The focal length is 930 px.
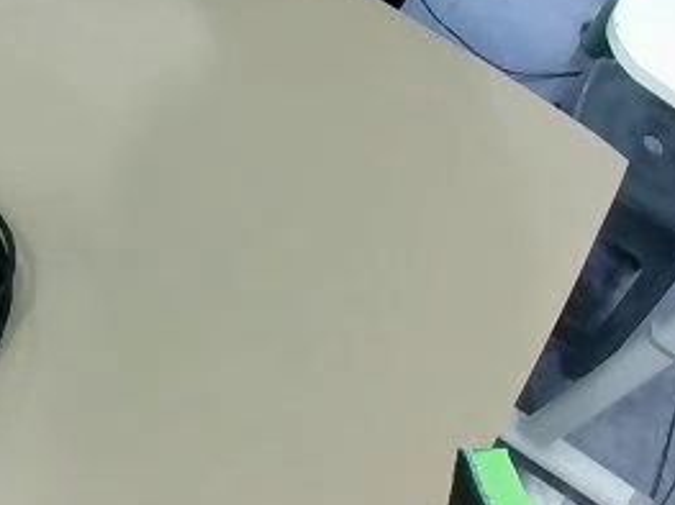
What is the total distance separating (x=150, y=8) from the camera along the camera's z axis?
24.42 inches

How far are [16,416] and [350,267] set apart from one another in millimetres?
215

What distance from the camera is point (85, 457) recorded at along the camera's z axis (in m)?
0.473

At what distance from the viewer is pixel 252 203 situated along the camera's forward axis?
56.8 cm

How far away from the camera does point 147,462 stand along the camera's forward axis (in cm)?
48.1

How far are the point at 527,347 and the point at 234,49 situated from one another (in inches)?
10.83

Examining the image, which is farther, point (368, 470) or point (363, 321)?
point (363, 321)

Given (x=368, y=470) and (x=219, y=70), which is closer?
(x=368, y=470)

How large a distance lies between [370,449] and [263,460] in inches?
2.43

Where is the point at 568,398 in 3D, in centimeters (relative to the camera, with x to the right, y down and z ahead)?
(32.7, 20.2, 126.9)

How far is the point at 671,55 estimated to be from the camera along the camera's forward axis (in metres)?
0.739

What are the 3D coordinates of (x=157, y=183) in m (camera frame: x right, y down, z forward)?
(-0.109, -0.042, 0.559)

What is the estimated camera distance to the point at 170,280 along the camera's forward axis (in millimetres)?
532

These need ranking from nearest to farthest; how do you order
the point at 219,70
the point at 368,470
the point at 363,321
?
the point at 368,470 → the point at 363,321 → the point at 219,70

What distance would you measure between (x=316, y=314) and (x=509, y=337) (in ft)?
0.402

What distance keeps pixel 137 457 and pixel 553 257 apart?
29.7 cm

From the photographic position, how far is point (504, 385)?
55.5 cm

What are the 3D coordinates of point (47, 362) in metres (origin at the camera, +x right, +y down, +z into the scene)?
(-0.158, 0.062, 0.491)

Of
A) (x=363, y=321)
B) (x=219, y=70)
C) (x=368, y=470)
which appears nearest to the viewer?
(x=368, y=470)

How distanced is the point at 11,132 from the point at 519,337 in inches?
13.43

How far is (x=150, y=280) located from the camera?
20.81 inches

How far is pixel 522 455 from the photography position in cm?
144.0

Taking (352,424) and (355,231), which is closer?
(352,424)
